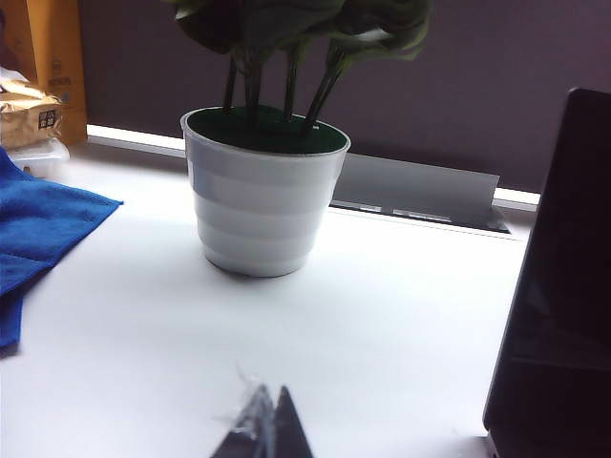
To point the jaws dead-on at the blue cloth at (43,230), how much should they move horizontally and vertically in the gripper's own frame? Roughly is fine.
Left by 26 centimeters, down by 13 centimeters
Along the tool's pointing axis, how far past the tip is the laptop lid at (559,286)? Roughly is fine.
13 centimeters
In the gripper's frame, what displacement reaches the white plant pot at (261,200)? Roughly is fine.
Left by 4 centimeters, down by 8 centimeters, forward by 27 centimeters
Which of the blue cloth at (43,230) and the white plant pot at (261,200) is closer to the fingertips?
The white plant pot
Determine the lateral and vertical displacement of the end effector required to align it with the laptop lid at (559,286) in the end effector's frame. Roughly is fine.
Right by 14 centimeters, down by 6 centimeters
